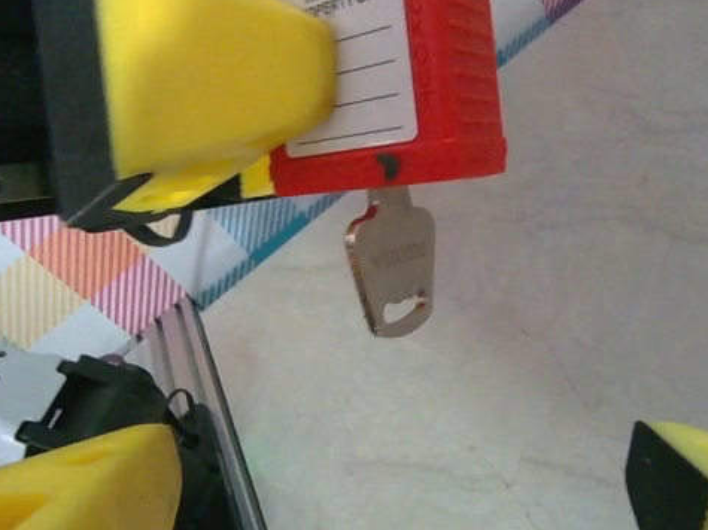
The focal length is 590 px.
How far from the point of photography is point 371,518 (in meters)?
0.384

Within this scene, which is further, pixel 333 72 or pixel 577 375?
pixel 577 375

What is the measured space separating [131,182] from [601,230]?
0.408 meters

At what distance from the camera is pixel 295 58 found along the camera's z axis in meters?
0.090

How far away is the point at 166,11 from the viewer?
88 mm

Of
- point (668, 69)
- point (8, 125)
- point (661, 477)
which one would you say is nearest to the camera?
point (661, 477)

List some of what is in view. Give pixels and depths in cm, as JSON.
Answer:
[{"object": "silver key", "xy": [391, 270], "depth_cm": 10.4}, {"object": "padlock", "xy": [386, 39], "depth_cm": 8.6}]

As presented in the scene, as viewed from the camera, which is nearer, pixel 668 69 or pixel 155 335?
pixel 668 69

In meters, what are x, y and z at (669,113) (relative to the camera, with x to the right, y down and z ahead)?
(0.274, -0.131, 0.482)

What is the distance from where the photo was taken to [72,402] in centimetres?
39.5

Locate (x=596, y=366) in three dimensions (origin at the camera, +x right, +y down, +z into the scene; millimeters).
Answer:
(154, 65, 364)

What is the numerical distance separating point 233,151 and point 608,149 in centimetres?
47.5

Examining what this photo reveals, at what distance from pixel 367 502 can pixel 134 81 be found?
359 millimetres

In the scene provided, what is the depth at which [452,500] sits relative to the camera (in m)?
0.361

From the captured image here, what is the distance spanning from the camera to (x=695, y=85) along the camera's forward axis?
0.489m

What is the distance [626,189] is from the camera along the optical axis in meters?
0.452

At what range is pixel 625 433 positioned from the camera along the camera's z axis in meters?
0.323

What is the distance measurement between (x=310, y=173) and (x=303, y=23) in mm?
24
